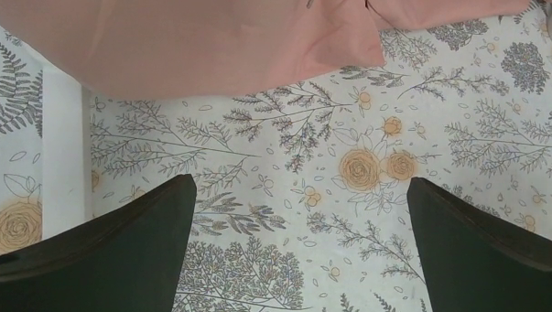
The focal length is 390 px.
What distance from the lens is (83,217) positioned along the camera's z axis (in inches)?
12.22

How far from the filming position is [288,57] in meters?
0.339

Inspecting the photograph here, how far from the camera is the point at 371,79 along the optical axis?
0.381m

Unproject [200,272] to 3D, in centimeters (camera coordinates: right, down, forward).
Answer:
(-6.0, 9.3, 32.7)

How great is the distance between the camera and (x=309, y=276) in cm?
33.5

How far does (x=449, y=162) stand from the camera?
0.371 metres

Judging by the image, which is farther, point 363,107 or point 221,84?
point 363,107

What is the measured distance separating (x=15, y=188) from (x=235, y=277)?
187 mm

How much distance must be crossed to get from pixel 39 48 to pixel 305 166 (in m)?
0.221

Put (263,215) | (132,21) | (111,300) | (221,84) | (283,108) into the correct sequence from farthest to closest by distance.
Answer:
(283,108) > (263,215) > (221,84) > (132,21) > (111,300)

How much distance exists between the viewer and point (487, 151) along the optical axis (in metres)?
0.378

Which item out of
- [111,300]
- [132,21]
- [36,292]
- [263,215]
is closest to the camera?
[36,292]

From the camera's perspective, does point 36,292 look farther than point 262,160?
No

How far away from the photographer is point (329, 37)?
329 millimetres

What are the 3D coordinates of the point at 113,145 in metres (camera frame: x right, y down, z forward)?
(-0.135, -0.009, 0.341)

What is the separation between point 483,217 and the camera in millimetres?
99

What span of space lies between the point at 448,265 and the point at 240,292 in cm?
24.6

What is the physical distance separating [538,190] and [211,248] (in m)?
0.323

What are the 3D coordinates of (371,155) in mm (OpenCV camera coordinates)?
(90, -1, 364)

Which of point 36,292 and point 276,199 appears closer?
point 36,292

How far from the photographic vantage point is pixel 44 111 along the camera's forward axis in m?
0.323

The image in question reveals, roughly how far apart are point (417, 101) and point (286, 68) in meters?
0.139

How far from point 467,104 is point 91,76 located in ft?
1.115
